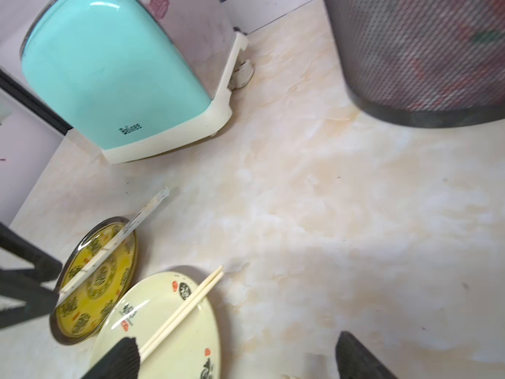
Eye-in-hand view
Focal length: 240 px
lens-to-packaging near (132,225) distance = 30.3 cm
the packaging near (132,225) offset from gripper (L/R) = 13.1 cm to the left
